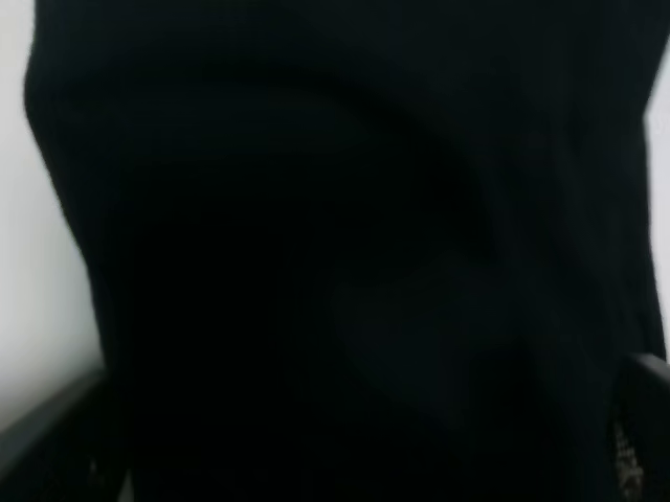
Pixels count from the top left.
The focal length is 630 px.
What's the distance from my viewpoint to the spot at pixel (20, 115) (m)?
0.139 meters
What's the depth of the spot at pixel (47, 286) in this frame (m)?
0.138 meters
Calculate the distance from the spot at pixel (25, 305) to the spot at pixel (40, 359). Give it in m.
0.012 meters
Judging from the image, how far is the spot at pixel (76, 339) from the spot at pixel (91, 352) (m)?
0.004 meters
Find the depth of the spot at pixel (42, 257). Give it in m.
0.138 meters
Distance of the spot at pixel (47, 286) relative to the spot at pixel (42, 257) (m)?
0.006 meters
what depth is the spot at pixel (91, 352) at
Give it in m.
0.141 meters
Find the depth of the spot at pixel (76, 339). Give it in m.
0.140 meters
